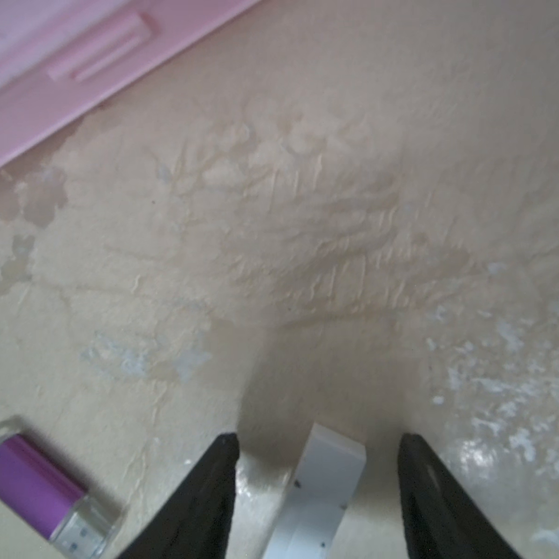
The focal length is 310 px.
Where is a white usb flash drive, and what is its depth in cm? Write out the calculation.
Position in the image: (325, 483)
Edge pixels: (288, 490), (344, 514)
Apparent span = √((344 − 288)² + (514 − 490)²) = 61 px
Actual span ≈ 1.8 cm
Depth = focal length × actual span / apparent span = 310 × 1.8 / 61 = 9.1 cm
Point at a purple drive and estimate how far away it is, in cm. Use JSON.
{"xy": [36, 488], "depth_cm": 10.3}
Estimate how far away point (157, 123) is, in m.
0.100
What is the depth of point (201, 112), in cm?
9.9
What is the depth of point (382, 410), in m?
0.099
